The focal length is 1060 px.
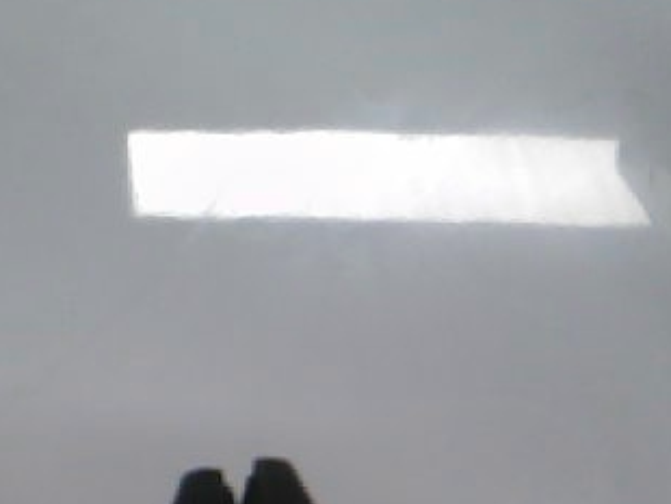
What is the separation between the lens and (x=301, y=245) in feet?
0.787

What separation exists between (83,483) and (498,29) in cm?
14.4

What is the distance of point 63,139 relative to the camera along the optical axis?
0.248m

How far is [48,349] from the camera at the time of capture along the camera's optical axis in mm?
229

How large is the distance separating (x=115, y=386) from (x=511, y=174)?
10.2 cm

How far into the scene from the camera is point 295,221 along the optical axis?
0.242 metres

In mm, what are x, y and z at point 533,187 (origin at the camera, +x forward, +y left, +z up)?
(246, -45, 15)

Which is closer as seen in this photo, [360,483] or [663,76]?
[360,483]

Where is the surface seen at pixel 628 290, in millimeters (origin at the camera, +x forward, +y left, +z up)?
(237, -63, -8)

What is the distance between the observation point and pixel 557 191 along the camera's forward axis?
24.6 centimetres

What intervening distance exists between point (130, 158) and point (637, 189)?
11.6cm

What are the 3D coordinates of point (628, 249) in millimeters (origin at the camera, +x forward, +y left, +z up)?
(240, -64, 0)

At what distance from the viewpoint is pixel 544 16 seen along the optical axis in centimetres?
26.1

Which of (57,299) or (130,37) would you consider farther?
(130,37)

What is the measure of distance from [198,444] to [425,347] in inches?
2.09

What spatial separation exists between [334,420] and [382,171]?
0.060m

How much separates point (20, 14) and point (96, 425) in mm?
107

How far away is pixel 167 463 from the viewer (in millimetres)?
220

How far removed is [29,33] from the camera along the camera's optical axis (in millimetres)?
258

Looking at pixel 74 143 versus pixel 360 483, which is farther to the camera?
pixel 74 143

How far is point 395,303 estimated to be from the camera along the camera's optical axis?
23.5cm
